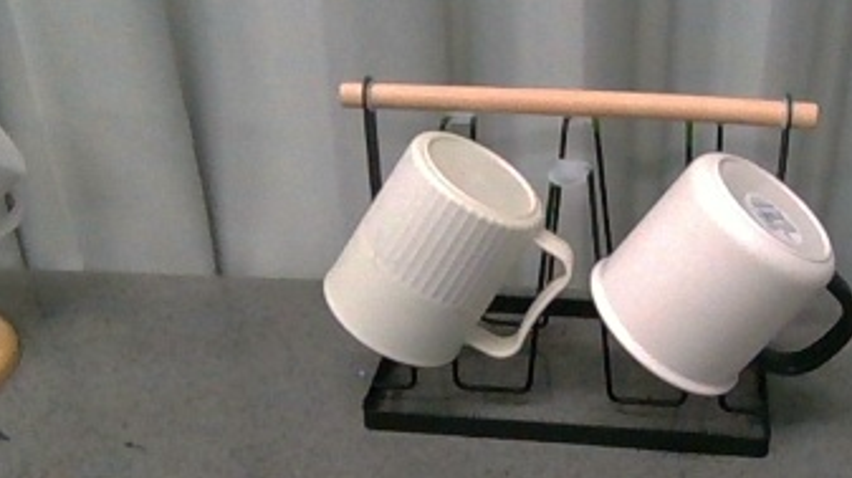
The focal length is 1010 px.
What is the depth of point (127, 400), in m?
0.587
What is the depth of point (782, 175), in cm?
52.8
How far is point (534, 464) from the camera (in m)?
0.539
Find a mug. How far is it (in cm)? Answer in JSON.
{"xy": [724, 266], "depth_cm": 45.8}
